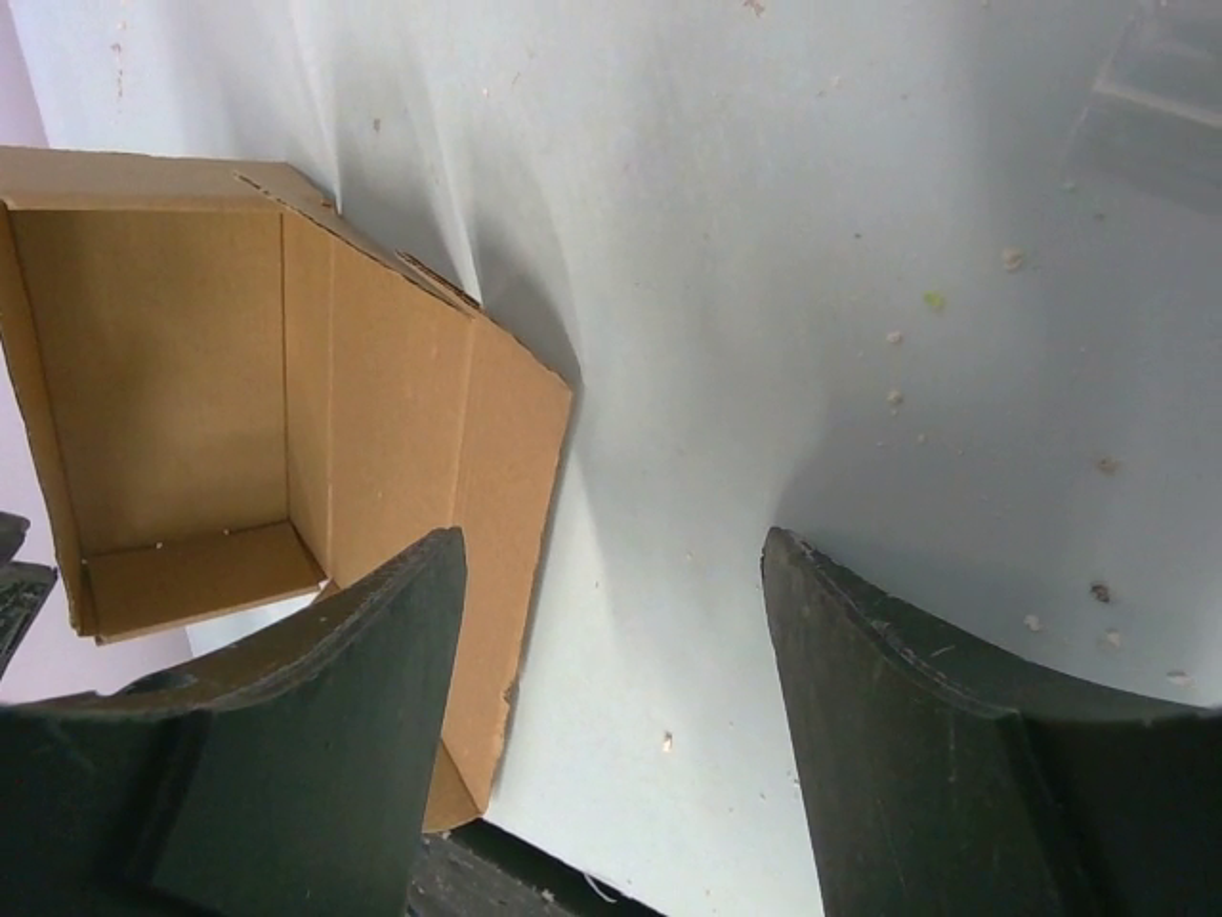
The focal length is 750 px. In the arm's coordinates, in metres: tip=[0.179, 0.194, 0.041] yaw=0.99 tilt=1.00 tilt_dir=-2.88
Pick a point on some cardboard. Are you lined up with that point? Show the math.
Cardboard: at (260, 400)
Going straight down, the gripper lands at: (705, 517)
Gap right in the picture ≈ -0.249 m
Gap up in the picture ≈ -0.009 m (measured parallel to the ground, though from here the point appears above the landing spot)
Picture right, in the arm's axes = (cos(yaw), sin(yaw)) = (cos(0.99), sin(0.99)) = (0.549, 0.836)
Picture up, in the arm's axes = (-sin(yaw), cos(yaw)) = (-0.836, 0.549)
Move = gap right × picture right + gap up × picture up = -0.249 × (0.549, 0.836) + (-0.009) × (-0.836, 0.549) = (-0.129, -0.213) m
Goal = tip + move = (0.179, 0.194) + (-0.129, -0.213) = (0.050, -0.019) m
Distance to move = √((-0.129)² + (-0.213)²) = 0.249 m
Lined up (within 0.02 m)? 0.249 ≥ 0.02, so no
